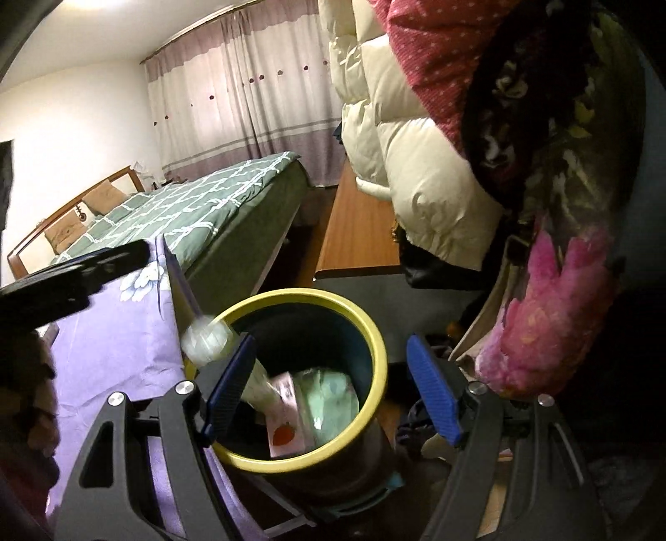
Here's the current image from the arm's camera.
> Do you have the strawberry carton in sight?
yes
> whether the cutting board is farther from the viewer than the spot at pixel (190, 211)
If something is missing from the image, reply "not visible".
not visible
